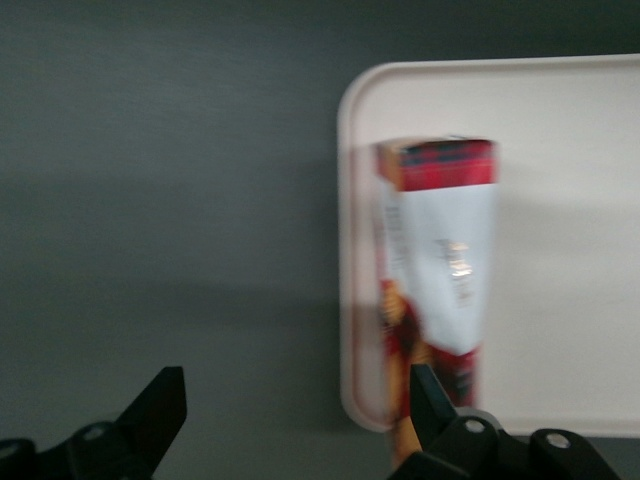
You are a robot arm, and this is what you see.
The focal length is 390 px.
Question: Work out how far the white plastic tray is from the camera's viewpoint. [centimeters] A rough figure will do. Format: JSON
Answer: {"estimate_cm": 29}

